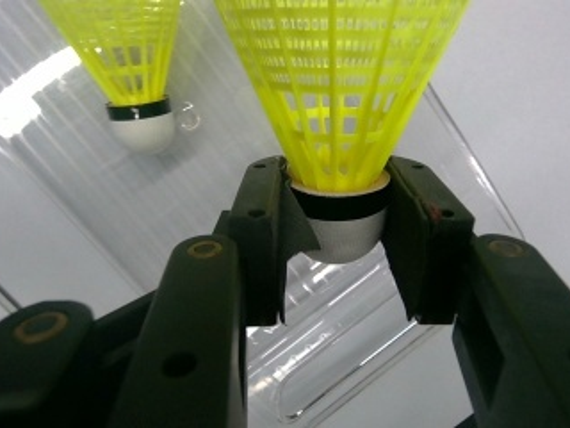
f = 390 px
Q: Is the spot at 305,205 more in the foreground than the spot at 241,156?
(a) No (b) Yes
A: (b)
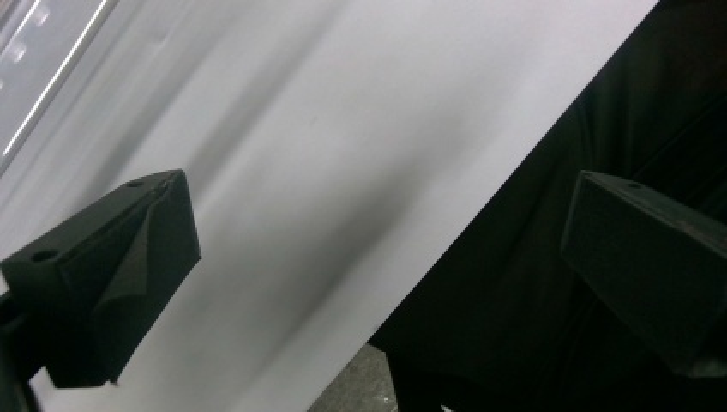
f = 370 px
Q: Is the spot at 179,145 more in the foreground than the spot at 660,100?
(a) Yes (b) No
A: (a)
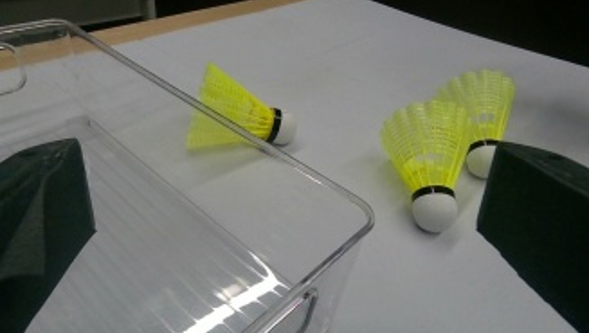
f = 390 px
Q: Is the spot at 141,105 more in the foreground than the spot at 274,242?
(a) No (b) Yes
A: (a)
